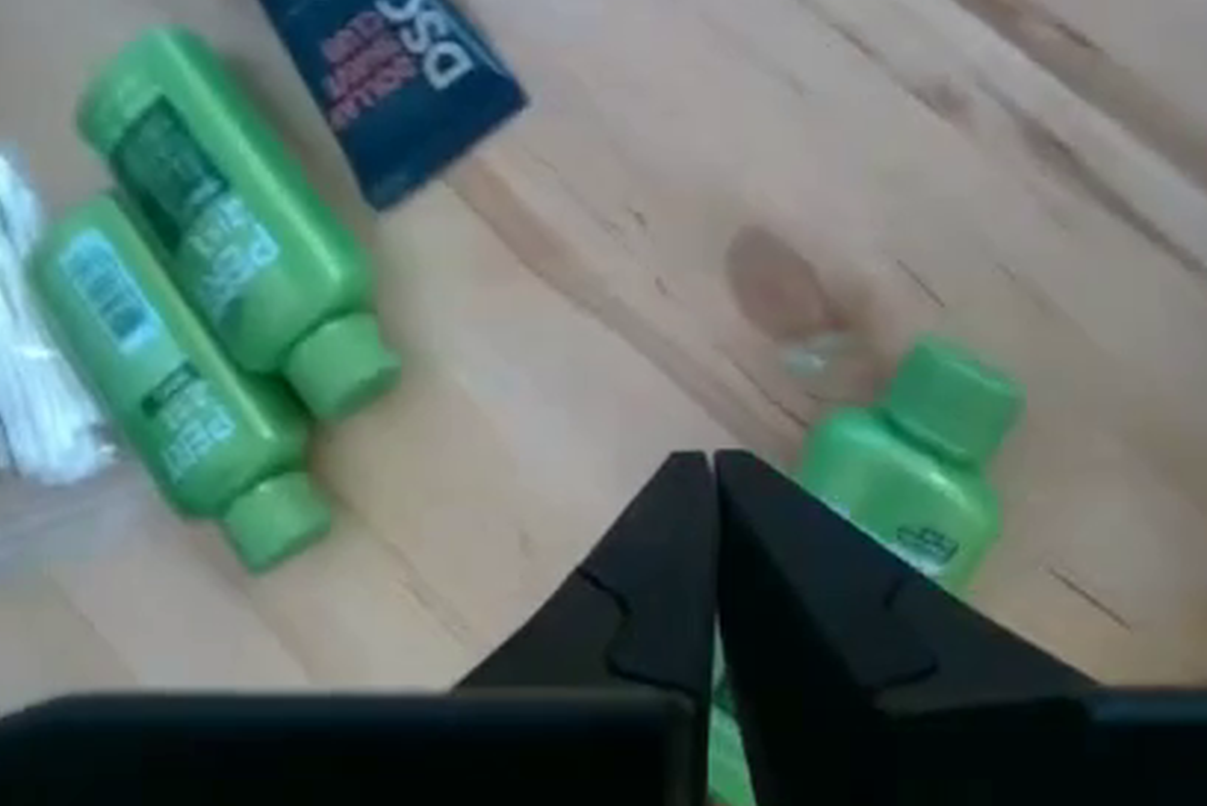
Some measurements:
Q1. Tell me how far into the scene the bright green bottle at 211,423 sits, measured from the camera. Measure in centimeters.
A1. ~21.9 centimeters.

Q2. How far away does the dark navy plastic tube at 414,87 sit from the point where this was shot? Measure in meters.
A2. ~0.213 meters.

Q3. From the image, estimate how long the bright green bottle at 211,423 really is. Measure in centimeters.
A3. ~9.8 centimeters.

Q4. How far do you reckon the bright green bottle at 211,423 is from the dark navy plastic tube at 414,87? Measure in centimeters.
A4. ~9.0 centimeters.

